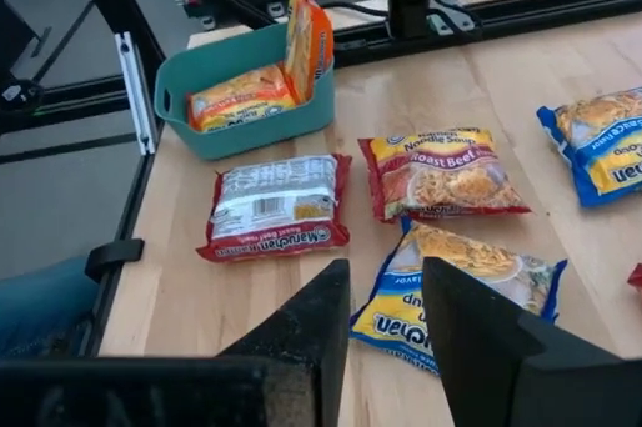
If the image were mistakenly rotated a full 360 degrees, which side of centre would the yellow-and-blue noodle packet located at (638, 144) land on, left or right? Right
Should the camera pan right to bring the yellow-and-blue noodle packet located at (638, 144) to the centre of the shot? Yes
